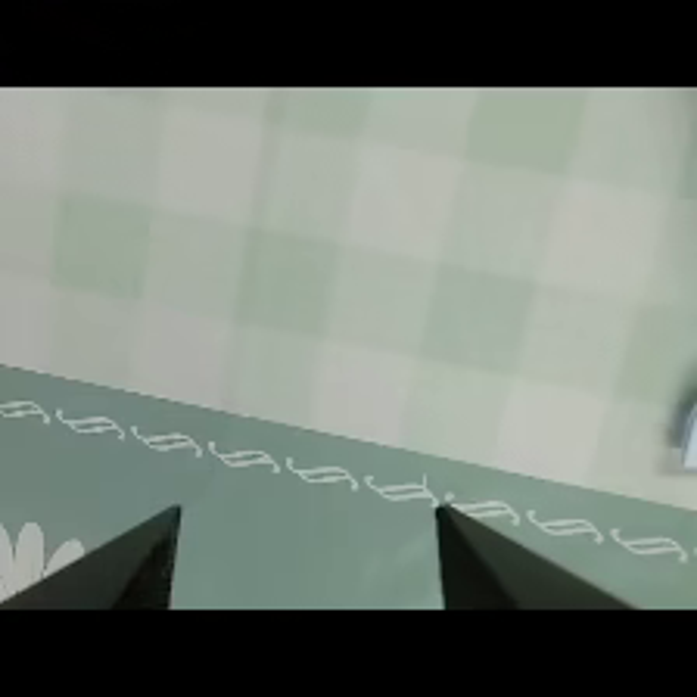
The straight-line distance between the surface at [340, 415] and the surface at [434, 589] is 9.4 centimeters.
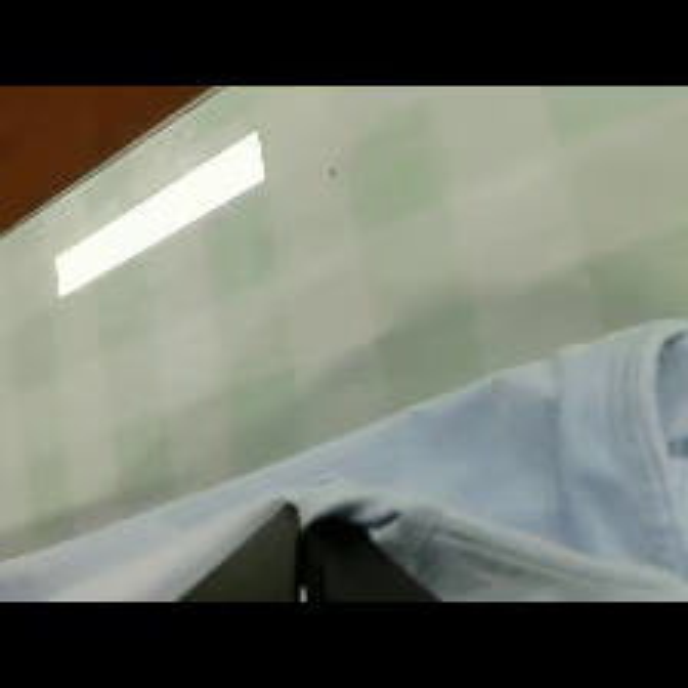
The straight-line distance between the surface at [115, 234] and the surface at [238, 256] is 8.9 centimeters.
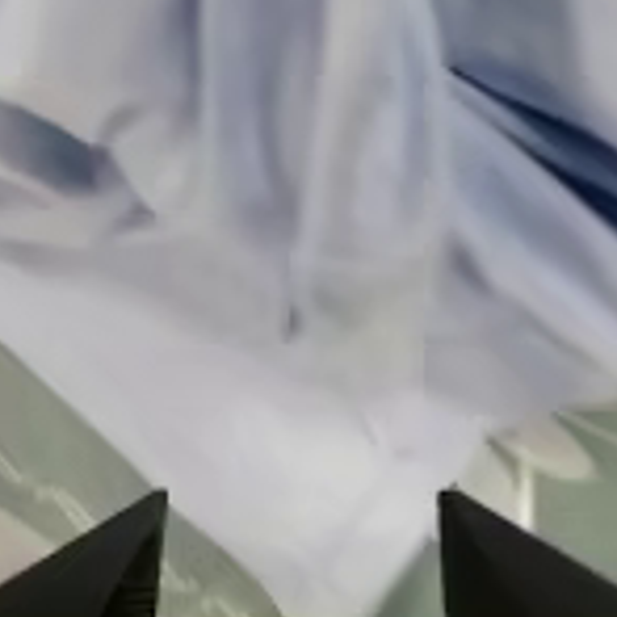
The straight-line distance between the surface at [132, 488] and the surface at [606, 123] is 19.4 centimeters.
